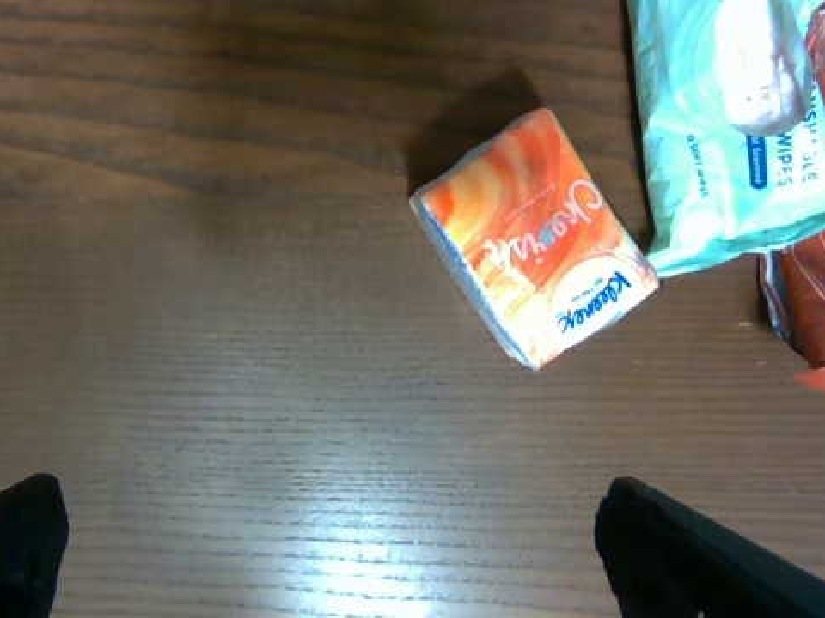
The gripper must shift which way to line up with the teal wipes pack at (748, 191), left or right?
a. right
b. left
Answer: a. right
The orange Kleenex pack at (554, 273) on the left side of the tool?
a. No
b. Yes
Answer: a. No
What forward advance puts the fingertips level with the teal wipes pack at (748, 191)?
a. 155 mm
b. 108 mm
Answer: b. 108 mm
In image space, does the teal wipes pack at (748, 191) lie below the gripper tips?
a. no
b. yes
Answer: a. no
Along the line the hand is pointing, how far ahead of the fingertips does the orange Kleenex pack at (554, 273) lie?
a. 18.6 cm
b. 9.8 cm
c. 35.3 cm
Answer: b. 9.8 cm
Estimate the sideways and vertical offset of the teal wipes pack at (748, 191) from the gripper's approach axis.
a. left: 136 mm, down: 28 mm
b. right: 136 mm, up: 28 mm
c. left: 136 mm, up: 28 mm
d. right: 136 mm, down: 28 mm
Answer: b. right: 136 mm, up: 28 mm
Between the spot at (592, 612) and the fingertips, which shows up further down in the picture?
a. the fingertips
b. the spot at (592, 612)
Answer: b. the spot at (592, 612)
